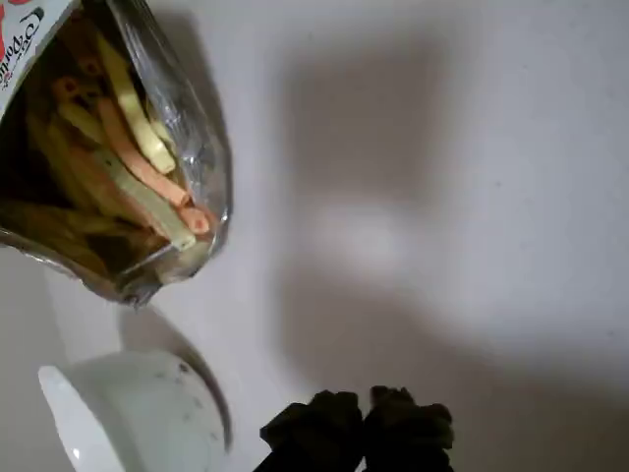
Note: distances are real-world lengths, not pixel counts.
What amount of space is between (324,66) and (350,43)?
0.011 meters

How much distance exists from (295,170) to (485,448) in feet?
0.352

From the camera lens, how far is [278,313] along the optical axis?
0.197m

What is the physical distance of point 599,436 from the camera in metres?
0.128

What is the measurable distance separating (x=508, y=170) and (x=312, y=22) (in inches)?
2.72

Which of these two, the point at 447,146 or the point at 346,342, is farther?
the point at 346,342

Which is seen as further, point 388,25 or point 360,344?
point 360,344

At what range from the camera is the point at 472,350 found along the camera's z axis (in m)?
0.147

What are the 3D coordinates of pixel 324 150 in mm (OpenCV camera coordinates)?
(-8, -24, 156)

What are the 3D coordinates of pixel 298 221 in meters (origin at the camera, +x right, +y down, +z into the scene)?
(-0.018, -0.004, 0.173)

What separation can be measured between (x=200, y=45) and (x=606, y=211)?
5.67 inches

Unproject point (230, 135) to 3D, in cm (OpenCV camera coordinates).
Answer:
(-4.3, -3.4, 18.1)

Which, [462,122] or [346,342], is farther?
[346,342]

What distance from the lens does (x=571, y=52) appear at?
0.335ft

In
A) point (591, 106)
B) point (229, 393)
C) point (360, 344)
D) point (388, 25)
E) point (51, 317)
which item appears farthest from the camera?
point (51, 317)

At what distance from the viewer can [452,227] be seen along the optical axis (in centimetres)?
13.8

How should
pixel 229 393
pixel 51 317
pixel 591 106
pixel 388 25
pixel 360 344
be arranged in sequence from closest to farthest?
pixel 591 106
pixel 388 25
pixel 360 344
pixel 229 393
pixel 51 317

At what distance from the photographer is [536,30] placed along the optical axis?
0.105 metres

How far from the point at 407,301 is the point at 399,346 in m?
0.017

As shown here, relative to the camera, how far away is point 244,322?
0.705 ft

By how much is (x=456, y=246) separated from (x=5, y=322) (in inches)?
17.70

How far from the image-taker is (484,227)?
132 millimetres

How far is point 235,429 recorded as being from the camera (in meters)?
0.261
